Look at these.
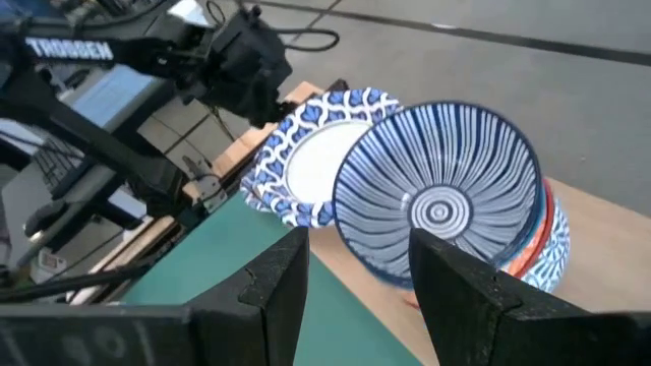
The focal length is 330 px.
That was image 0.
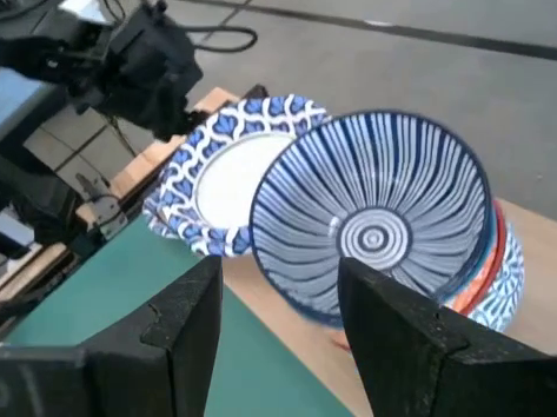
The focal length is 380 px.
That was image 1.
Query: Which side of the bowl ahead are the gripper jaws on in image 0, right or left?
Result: left
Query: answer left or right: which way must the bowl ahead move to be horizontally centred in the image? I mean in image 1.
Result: left
